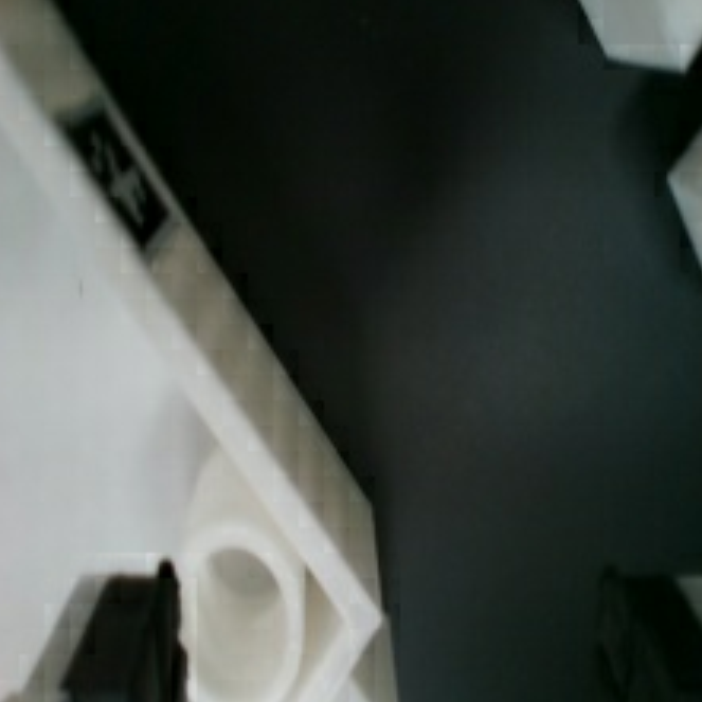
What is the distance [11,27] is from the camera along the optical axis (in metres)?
0.100

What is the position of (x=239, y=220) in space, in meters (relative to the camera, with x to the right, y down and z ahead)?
(-0.029, -0.019, 0.132)

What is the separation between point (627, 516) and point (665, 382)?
0.085 ft

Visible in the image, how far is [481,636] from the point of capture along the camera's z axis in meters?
0.163

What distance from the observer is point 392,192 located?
0.435 feet

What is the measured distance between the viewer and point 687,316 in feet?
0.472

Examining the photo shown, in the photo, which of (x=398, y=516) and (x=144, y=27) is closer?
(x=144, y=27)

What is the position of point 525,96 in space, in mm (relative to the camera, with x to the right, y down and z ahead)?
(45, -37, 129)

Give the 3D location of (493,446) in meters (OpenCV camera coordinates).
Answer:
(0.043, 0.016, 0.149)

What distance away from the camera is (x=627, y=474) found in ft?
0.504

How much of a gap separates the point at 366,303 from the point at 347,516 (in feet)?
0.108

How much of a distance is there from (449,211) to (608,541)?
0.081 metres

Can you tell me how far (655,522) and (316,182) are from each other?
121mm

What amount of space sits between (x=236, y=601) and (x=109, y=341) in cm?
5.3

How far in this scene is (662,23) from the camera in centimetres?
10.1

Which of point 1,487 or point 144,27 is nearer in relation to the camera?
point 144,27

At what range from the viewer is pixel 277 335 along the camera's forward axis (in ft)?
0.455

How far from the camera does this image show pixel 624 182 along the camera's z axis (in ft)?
0.444

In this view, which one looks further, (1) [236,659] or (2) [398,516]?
(2) [398,516]

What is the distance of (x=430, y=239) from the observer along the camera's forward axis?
136 mm
